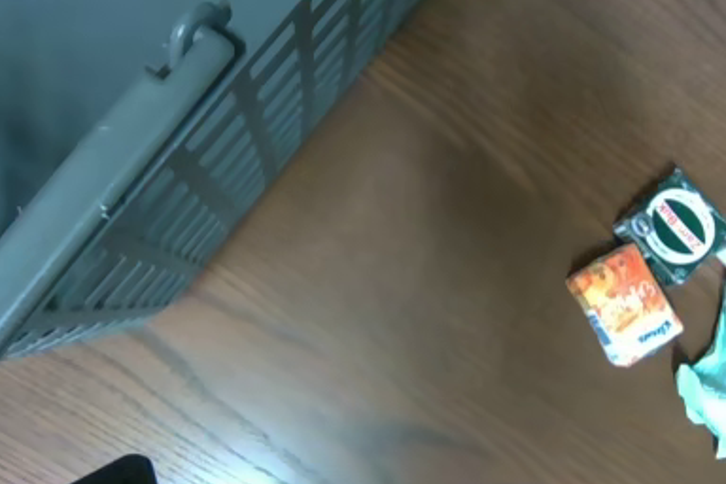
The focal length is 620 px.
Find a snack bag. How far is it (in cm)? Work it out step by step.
Location: (617, 290)
Edges: (597, 260), (652, 352)
Span in the image = sqrt((652 - 597)^2 + (352 - 260)^2) = 107 px
True span: about 7.6 cm
Depth = focal length * true span / span in the image = 620 * 7.6 / 107 = 44.0 cm
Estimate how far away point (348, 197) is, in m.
0.441
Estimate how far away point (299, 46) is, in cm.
24.3
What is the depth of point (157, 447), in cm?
40.2
